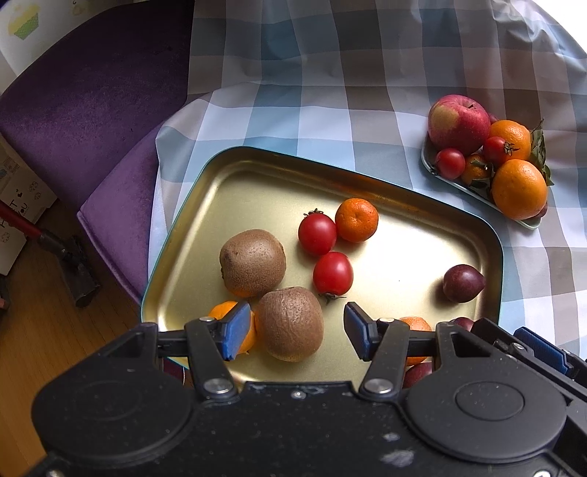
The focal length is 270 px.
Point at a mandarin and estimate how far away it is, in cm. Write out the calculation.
Location: (357, 220)
Edges: (351, 242), (362, 198)
Apparent size = sqrt((362 - 351)^2 + (242 - 198)^2) = 45 px
Real size ≈ 4.0 cm
Depth = focal length * real size / apparent size = 270 * 4.0 / 45 = 24.0 cm
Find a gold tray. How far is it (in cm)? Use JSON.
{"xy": [257, 176], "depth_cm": 28.1}
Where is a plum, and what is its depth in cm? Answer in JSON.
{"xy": [463, 283], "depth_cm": 21.0}
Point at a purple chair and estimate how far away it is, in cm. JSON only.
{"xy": [92, 110], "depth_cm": 25.0}
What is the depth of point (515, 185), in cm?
21.4
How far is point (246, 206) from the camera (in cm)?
27.1
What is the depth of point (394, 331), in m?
0.091
